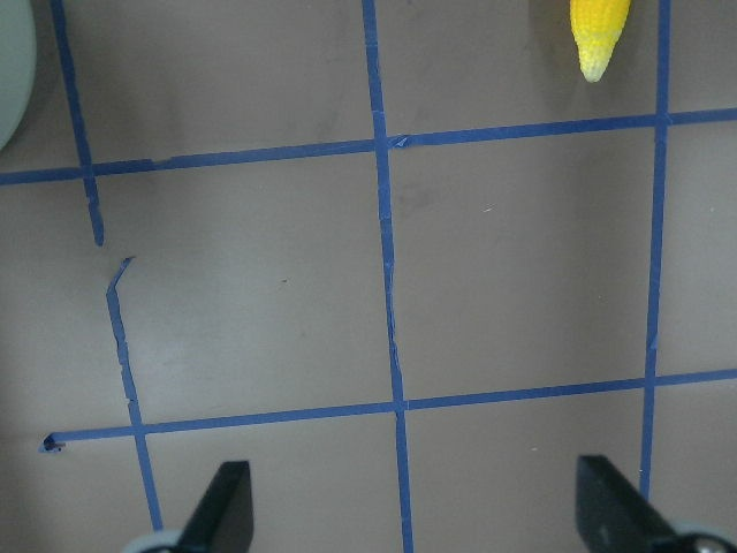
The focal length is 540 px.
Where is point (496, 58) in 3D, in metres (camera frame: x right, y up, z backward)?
(0.103, 0.179, -0.434)

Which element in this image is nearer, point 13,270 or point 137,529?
point 13,270

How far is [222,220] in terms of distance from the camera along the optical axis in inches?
18.03

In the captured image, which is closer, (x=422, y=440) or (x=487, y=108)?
(x=487, y=108)

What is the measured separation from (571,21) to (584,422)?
357 mm

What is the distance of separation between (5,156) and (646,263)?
55.8 cm

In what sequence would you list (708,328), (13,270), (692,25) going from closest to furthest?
(692,25) → (13,270) → (708,328)

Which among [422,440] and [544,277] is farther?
[422,440]

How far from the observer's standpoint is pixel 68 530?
525mm

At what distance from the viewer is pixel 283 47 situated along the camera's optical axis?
16.79 inches

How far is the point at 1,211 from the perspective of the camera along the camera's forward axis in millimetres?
450

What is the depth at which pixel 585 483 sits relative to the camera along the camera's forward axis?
139 millimetres

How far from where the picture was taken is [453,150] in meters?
0.45

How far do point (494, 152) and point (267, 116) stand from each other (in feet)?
0.63

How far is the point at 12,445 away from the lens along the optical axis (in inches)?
19.71

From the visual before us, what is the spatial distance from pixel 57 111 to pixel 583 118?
1.420 feet

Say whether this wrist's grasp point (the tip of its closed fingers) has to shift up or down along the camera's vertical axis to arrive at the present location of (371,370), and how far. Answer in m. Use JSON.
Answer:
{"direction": "down", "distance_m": 0.027}

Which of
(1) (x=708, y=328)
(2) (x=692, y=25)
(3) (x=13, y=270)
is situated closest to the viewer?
(2) (x=692, y=25)

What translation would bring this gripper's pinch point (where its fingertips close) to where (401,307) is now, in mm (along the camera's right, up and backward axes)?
(16, 32, -321)

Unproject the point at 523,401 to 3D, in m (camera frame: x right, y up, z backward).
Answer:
(0.146, -0.117, -0.508)

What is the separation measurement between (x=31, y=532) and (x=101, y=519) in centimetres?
7.2

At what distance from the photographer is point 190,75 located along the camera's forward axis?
429mm

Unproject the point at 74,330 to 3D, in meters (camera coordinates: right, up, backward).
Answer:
(-0.264, -0.046, -0.476)

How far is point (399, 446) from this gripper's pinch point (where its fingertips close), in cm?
37.0

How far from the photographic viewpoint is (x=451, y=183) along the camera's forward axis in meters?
0.46

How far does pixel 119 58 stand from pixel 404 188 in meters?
0.25

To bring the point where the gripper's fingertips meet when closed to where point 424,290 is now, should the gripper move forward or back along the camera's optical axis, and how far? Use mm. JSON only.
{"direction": "forward", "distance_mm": 318}
